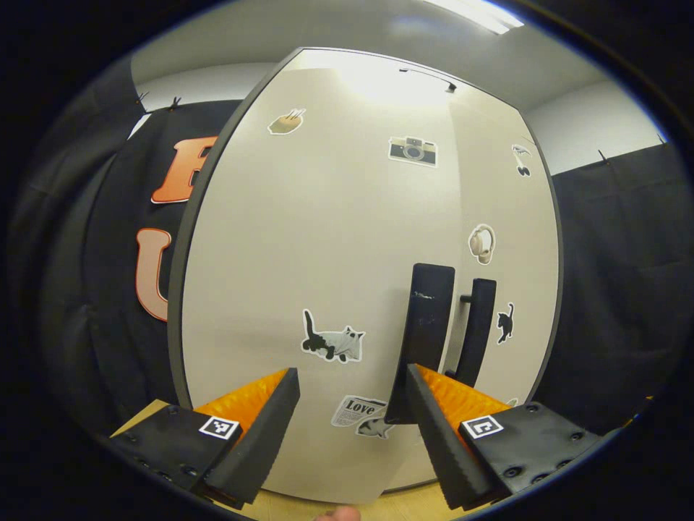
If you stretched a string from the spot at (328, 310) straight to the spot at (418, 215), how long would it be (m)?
0.138 m
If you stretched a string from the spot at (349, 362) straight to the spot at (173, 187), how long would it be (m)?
0.758 m
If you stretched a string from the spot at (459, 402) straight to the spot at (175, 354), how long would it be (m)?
0.248 m
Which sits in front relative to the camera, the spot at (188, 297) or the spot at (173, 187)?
the spot at (188, 297)
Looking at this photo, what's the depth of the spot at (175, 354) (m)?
0.169 m
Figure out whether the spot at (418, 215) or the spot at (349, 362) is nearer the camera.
the spot at (349, 362)
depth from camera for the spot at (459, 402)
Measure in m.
0.085 m
